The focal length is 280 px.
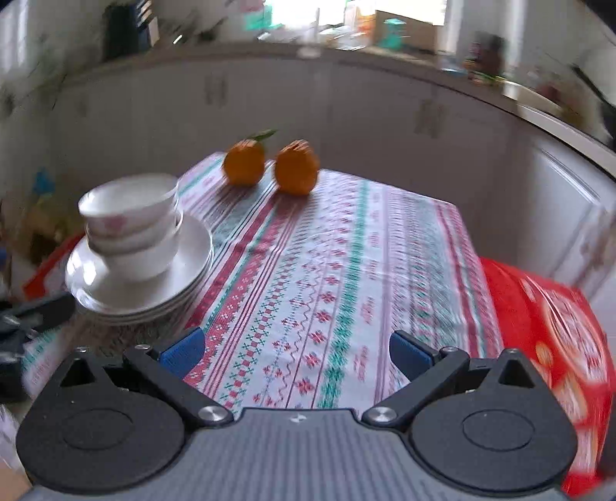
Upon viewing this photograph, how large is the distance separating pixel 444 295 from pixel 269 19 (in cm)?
147.5

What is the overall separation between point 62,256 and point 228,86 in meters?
0.910

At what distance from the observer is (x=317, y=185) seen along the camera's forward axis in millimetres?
521

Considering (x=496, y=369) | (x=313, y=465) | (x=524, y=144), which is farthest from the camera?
(x=524, y=144)

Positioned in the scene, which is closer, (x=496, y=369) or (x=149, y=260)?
(x=496, y=369)

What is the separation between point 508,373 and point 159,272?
11.71 inches

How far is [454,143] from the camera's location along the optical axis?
920mm

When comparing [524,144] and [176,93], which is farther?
[176,93]

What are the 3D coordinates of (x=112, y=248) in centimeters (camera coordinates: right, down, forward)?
(-17.0, -1.4, 22.3)

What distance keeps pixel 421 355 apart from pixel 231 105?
1.151 metres

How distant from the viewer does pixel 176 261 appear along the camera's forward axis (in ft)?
0.969

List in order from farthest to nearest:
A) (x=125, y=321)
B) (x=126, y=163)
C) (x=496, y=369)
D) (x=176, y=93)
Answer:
(x=126, y=163)
(x=176, y=93)
(x=125, y=321)
(x=496, y=369)

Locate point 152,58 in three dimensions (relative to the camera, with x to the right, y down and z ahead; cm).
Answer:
(-61.2, -86.5, 85.3)

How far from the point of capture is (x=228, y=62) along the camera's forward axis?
866 millimetres

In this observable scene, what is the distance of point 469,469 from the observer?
0.033 meters

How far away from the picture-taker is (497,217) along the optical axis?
955mm

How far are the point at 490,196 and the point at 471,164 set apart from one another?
0.602 ft

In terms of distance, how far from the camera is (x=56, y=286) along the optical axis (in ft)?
0.929

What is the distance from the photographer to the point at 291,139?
105.2 cm

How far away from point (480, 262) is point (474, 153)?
2.538 ft

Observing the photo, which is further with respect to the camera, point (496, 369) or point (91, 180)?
point (91, 180)

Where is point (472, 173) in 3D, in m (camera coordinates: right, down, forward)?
(0.710, -0.370, 0.974)

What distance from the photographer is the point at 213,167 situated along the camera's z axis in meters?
0.551
